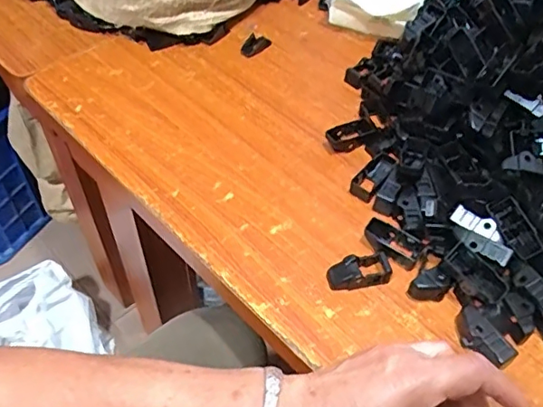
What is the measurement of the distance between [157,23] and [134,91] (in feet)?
0.295

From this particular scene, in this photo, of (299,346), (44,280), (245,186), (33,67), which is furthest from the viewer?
(44,280)

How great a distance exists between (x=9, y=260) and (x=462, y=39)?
39.28 inches

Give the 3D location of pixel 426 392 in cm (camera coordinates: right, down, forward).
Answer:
(9.1, 11.1, 31.5)

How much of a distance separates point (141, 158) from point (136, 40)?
0.653 ft

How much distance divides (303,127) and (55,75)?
0.925ft

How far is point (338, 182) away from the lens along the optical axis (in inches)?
20.33

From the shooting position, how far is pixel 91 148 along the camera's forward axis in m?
0.533

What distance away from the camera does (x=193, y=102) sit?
57.8 centimetres

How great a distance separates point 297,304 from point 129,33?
15.68 inches

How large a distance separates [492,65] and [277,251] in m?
0.258

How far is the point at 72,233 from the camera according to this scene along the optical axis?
3.626 ft

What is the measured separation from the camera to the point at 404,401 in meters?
0.314

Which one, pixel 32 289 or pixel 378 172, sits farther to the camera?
pixel 32 289

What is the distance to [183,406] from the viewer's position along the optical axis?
0.318 metres

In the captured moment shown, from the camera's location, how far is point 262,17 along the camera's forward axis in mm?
698

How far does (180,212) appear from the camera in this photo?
48.7 centimetres

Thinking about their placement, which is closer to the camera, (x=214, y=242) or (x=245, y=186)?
(x=214, y=242)

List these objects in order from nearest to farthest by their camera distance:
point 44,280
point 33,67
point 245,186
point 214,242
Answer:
point 214,242
point 245,186
point 33,67
point 44,280

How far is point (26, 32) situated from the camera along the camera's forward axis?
0.641m

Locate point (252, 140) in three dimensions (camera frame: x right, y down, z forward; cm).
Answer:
(-2.0, -6.4, 54.8)

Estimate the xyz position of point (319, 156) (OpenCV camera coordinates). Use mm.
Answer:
(47, -47, 538)

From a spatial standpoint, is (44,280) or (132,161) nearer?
(132,161)
